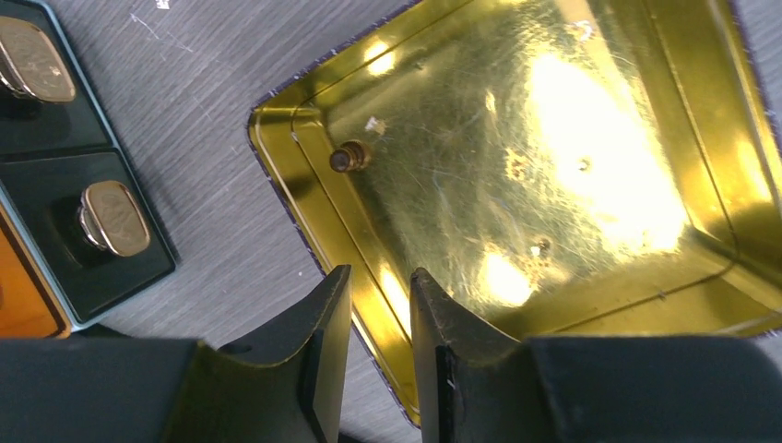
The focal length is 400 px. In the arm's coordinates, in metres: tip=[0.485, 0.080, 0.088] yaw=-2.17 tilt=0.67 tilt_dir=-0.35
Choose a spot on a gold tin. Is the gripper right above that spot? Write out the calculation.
Gold tin: pixel (33, 71)
Spot straight below the gripper: (405, 231)
Error right in the image ≈ -0.166 m
Error up in the image ≈ 0.080 m
Image right, in the arm's axes = (cos(yaw), sin(yaw)) = (cos(-2.17), sin(-2.17)) = (-0.564, -0.826)
Image up, in the arm's axes = (-sin(yaw), cos(yaw)) = (0.826, -0.564)
Move = error right × image right + error up × image up = -0.166 × (-0.564, -0.826) + 0.080 × (0.826, -0.564) = (0.160, 0.092) m
New position = tip + move = (0.485, 0.080) + (0.160, 0.092) = (0.645, 0.172) m
Distance to move = √(0.160² + 0.092²) = 0.185 m
Lined up (within 0.02 m)? 0.185 ≥ 0.02, so no
